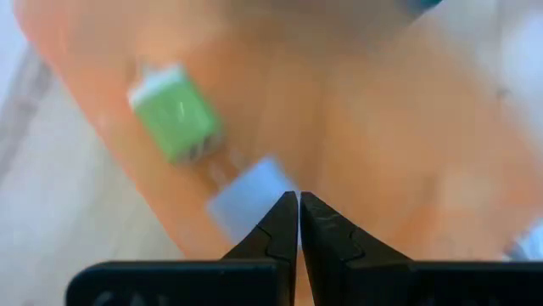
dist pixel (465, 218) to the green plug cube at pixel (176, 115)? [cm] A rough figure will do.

19 cm

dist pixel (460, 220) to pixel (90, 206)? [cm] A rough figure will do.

23 cm

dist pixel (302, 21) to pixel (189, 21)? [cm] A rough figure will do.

8 cm

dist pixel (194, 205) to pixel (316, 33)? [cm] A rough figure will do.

15 cm

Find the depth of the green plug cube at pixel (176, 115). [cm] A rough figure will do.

13 cm

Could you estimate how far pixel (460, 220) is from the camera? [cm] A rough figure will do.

18 cm

